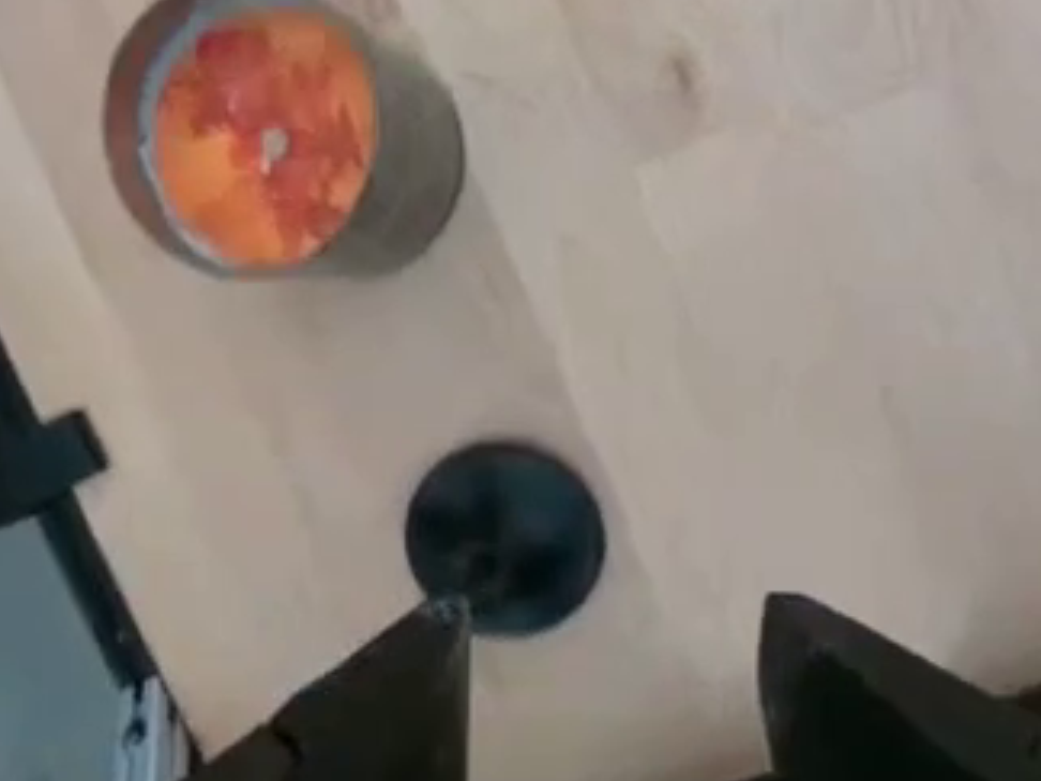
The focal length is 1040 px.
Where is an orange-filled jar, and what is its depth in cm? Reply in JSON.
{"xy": [281, 123], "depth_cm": 26.7}
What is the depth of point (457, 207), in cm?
34.9
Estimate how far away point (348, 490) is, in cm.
37.7
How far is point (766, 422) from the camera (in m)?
0.34
